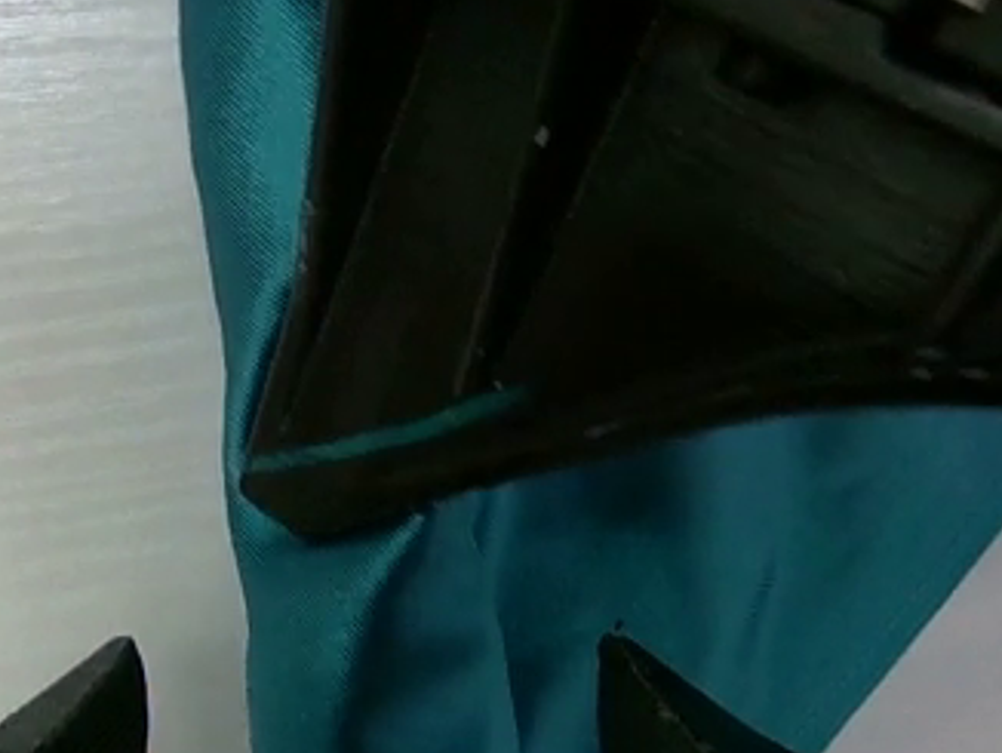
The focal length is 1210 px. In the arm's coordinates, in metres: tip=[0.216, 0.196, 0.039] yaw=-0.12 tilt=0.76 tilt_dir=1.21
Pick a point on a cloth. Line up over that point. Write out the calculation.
Cloth: pixel (779, 554)
Where the gripper would land: (366, 662)
Gap right in the picture ≈ 0.075 m
Gap up in the picture ≈ 0.005 m
Picture right, in the arm's axes = (cos(yaw), sin(yaw)) = (cos(-0.12), sin(-0.12)) = (0.993, -0.120)
Picture up, in the arm's axes = (-sin(yaw), cos(yaw)) = (0.120, 0.993)
Move = gap right * picture right + gap up * picture up = 0.075 * (0.993, -0.120) + 0.005 * (0.120, 0.993) = (0.075, -0.004) m
Target = tip + move = (0.216, 0.196) + (0.075, -0.004) = (0.291, 0.192) m
Distance to move = sqrt(0.075^2 + (-0.004)^2) = 0.075 m
Lined up to begin with (within 0.02 m)? 0.075 >= 0.02, so no
